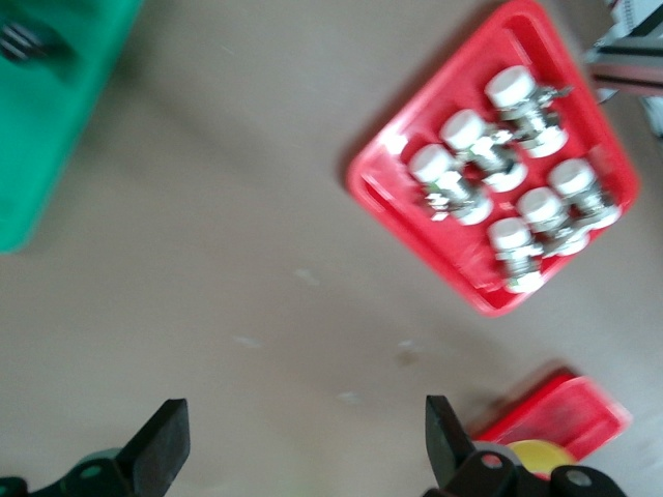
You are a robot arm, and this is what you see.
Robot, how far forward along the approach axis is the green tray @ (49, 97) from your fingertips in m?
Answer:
0.213 metres forward.
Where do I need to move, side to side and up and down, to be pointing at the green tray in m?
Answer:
Move 0.249 metres to the left and 0.185 metres up to align with the green tray.
